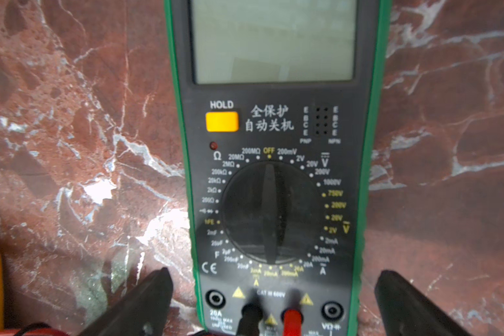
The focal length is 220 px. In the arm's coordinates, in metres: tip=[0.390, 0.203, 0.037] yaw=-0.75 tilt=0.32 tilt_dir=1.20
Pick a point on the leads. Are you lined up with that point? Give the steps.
Leads: pixel (291, 319)
Spot straight below the gripper: (274, 273)
Error right in the image: about 0.007 m
Error up in the image: about -0.019 m
Image right, in the arm's axes = (cos(yaw), sin(yaw)) = (cos(-0.75), sin(-0.75)) = (0.732, -0.682)
Image up, in the arm's axes = (-sin(yaw), cos(yaw)) = (0.682, 0.732)
Move = error right * image right + error up * image up = 0.007 * (0.732, -0.682) + (-0.019) * (0.682, 0.732) = (-0.008, -0.019) m
New position = tip + move = (0.390, 0.203) + (-0.008, -0.019) = (0.382, 0.184) m
Length of the move = sqrt((-0.008)^2 + (-0.019)^2) = 0.021 m
Lined up (within 0.02 m)? 0.021 >= 0.02, so no
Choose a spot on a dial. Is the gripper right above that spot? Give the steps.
Dial: pixel (271, 212)
Spot straight below the gripper: (274, 273)
Error right in the image: about -0.002 m
Error up in the image: about 0.028 m
Image right, in the arm's axes = (cos(yaw), sin(yaw)) = (cos(-0.75), sin(-0.75)) = (0.732, -0.682)
Image up, in the arm's axes = (-sin(yaw), cos(yaw)) = (0.682, 0.732)
Move = error right * image right + error up * image up = -0.002 * (0.732, -0.682) + 0.028 * (0.682, 0.732) = (0.018, 0.022) m
New position = tip + move = (0.390, 0.203) + (0.018, 0.022) = (0.408, 0.225) m
Length of the move = sqrt(0.018^2 + 0.022^2) = 0.028 m
Lined up (within 0.02 m)? 0.028 >= 0.02, so no
